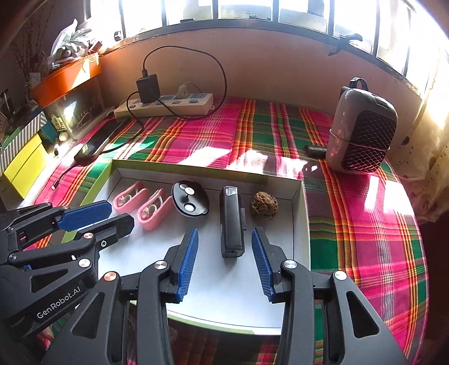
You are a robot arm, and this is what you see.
Q1. Poking the round black disc so it drifts toward the brown wrinkled nut at (264, 204): left or right side, as the camera sees it?
A. left
B. right
A1. A

Q2. If the brown wrinkled nut at (264, 204) were turned to face the round black disc, would it be facing to the right or left in the photo?
A. right
B. left
A2. B

Q3. After spinning the image a full circle, would the shallow white cardboard tray at (301, 225) lie left or right of centre?
A. right
B. left
A3. A

